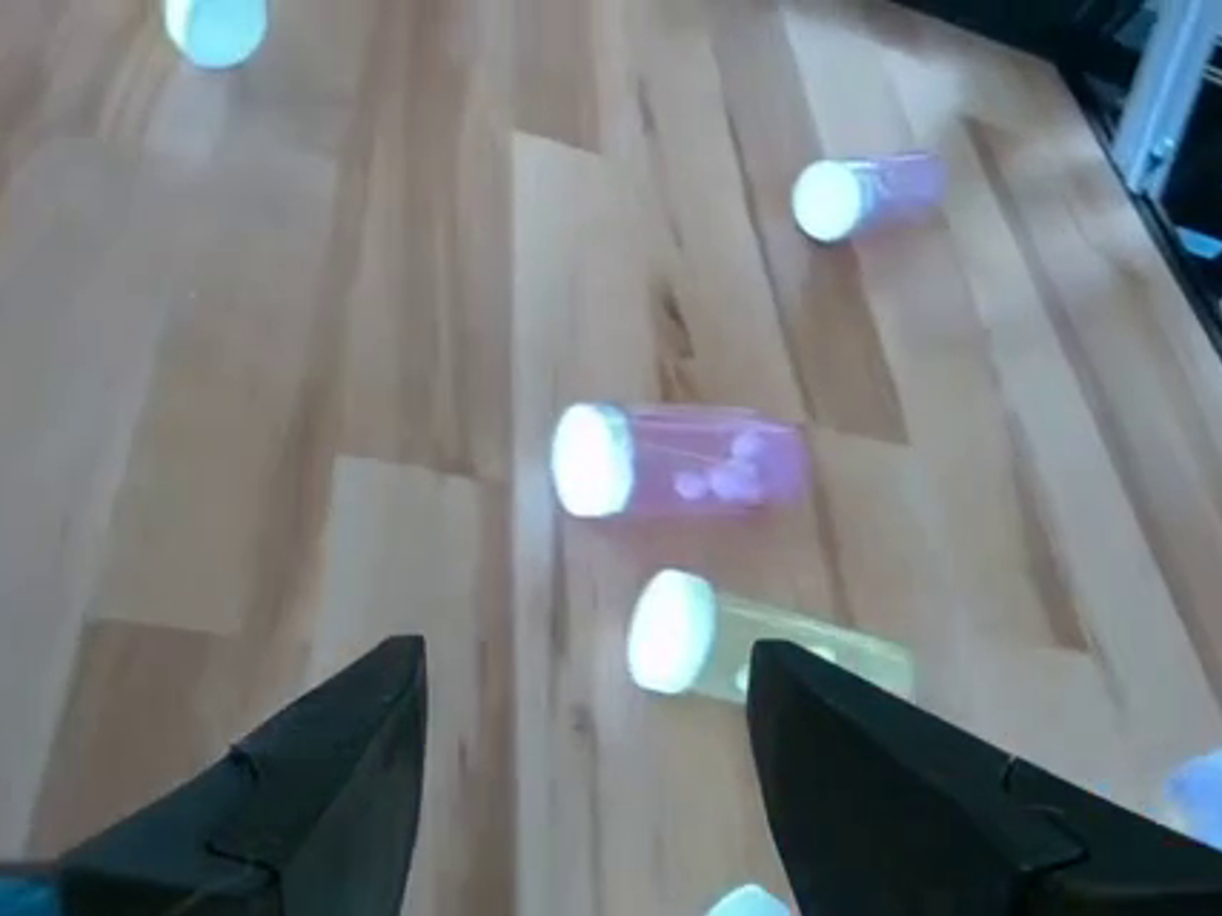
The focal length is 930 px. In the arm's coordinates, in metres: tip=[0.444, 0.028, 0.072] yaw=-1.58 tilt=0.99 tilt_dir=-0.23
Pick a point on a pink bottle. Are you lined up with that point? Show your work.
Pink bottle: at (679, 456)
Where the gripper would land if it went straight down: (443, 862)
Error right in the picture: about 0.049 m
Error up in the picture: about 0.092 m
Picture right, in the arm's axes = (cos(yaw), sin(yaw)) = (cos(-1.58), sin(-1.58)) = (-0.009, -1.000)
Picture up, in the arm's axes = (-sin(yaw), cos(yaw)) = (1.000, -0.009)
Move = error right * picture right + error up * picture up = 0.049 * (-0.009, -1.000) + 0.092 * (1.000, -0.009) = (0.092, -0.050) m
Goal = tip + move = (0.444, 0.028) + (0.092, -0.050) = (0.536, -0.022) m
Distance to move = sqrt(0.092^2 + (-0.050)^2) = 0.105 m
Lined up (within 0.02 m)? 0.105 >= 0.02, so no
